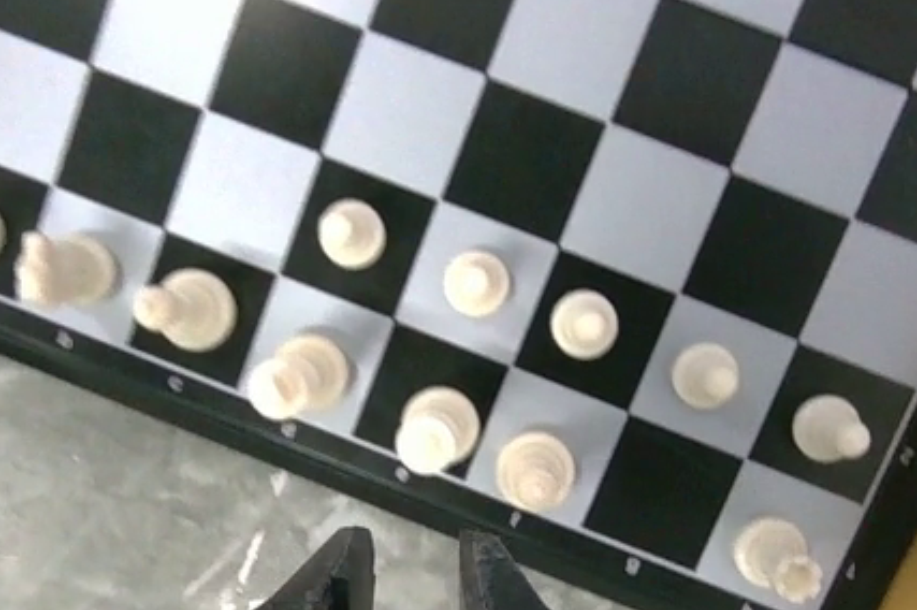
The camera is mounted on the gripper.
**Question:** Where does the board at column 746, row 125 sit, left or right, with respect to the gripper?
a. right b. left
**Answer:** a

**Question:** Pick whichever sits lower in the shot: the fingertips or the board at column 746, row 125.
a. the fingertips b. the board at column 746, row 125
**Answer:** a

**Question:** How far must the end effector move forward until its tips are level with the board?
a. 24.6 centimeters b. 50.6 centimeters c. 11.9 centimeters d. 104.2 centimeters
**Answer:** c

